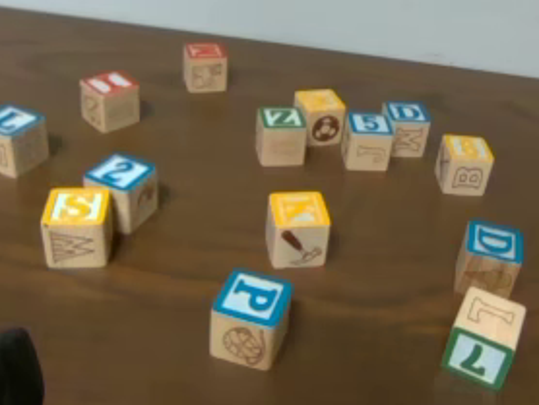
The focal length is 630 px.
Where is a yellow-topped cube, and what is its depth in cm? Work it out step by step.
Position in the image: (78, 206)
Edges: (76, 188), (76, 266)
Apparent size = 266 - 188 = 78 px
Physical size ~ 4.0 cm
Depth = focal length * physical size / apparent size = 630 * 4.0 / 78 = 32.3 cm
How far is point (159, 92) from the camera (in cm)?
49.7
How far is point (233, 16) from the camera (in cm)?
59.9
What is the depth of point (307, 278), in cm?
34.7
